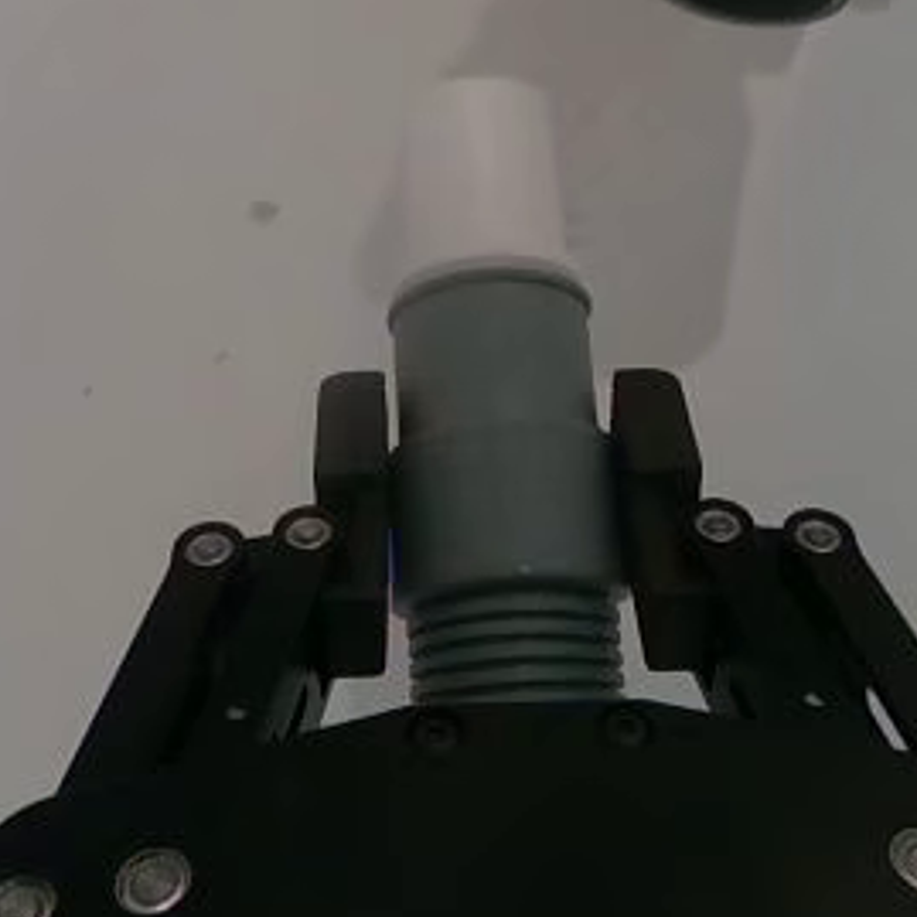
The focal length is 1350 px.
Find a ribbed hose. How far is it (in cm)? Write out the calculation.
Position in the image: (513, 645)
Edges: (410, 647), (618, 642)
Size in pixels = √((618 − 410)² + (647 − 642)²) = 208 px
Actual size ≈ 2.1 cm
Depth = focal length × actual size / size in pixels = 1350 × 2.1 / 208 = 13.6 cm
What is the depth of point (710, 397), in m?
0.193
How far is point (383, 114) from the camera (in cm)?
22.2
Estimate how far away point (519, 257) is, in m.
0.151
